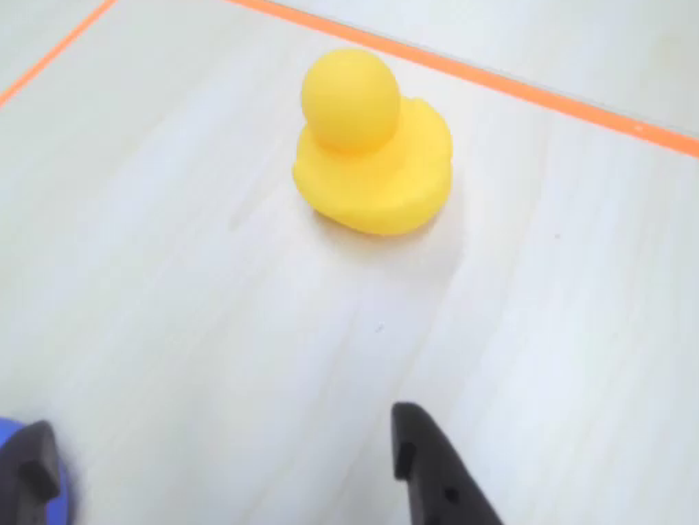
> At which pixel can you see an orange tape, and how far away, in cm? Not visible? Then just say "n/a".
<478, 77>, 23.8 cm
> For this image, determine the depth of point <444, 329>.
17.0 cm
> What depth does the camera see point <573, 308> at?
17.0 cm
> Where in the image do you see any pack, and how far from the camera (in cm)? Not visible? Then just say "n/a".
n/a
